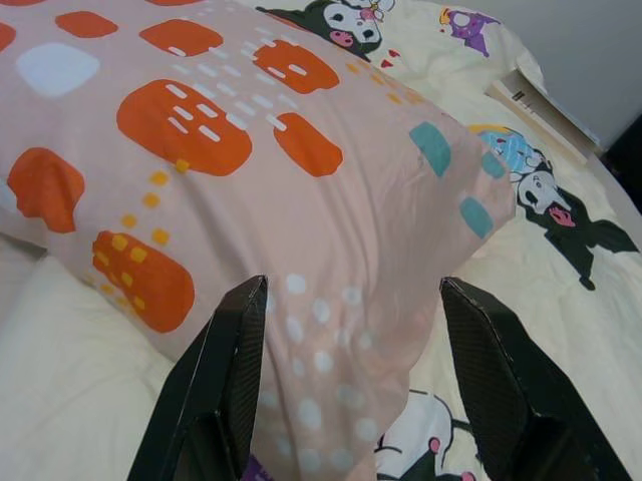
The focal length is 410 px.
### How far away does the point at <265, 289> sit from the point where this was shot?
About 11.8 centimetres.

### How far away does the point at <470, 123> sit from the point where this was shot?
About 61.7 centimetres.

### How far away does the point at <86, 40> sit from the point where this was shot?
About 30.6 centimetres.

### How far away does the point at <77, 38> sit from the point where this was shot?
About 30.6 centimetres.

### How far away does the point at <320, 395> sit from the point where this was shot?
About 22.5 centimetres.

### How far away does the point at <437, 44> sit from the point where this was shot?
About 71.6 centimetres.

